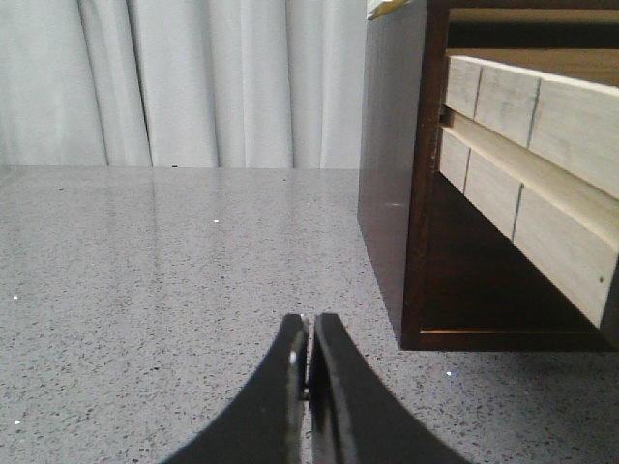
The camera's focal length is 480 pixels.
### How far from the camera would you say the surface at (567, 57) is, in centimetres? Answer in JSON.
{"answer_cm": 28.5}

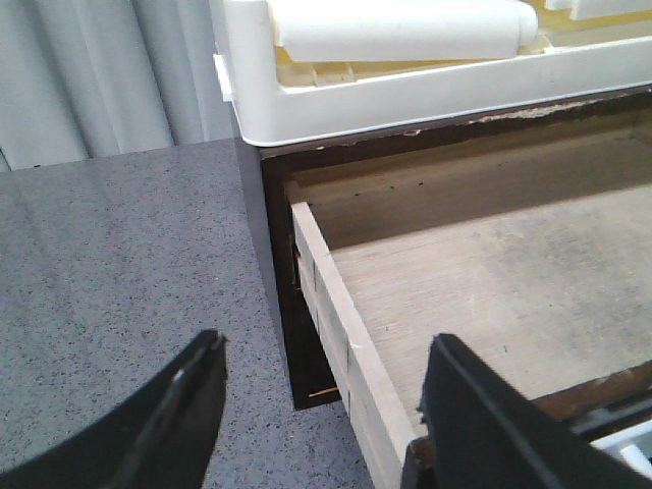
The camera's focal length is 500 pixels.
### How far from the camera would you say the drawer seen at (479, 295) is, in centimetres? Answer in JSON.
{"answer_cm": 29.3}

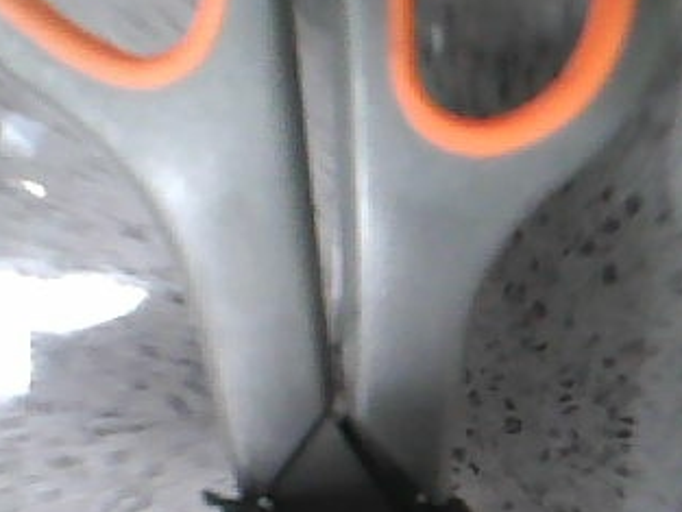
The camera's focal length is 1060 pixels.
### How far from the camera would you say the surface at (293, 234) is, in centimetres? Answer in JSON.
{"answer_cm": 9.6}

